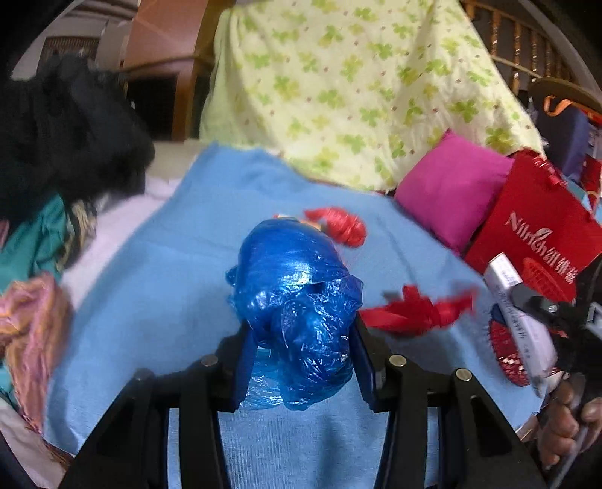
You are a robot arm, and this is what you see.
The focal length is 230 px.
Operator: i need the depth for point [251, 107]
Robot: approximately 75.6 centimetres
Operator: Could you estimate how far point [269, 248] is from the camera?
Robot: approximately 11.6 centimetres
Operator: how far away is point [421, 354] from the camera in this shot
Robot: approximately 25.6 centimetres
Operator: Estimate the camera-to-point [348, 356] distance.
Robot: approximately 9.9 centimetres
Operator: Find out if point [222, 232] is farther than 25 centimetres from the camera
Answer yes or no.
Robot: yes
